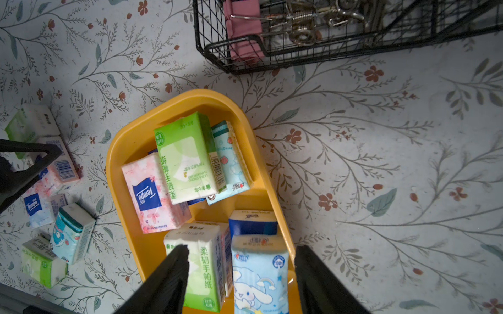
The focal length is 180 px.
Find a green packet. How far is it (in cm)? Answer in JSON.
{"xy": [184, 139], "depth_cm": 16.6}
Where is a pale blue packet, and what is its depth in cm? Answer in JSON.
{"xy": [259, 252], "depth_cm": 16.0}
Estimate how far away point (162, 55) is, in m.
0.235
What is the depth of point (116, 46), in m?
0.253
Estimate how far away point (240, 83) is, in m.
0.210
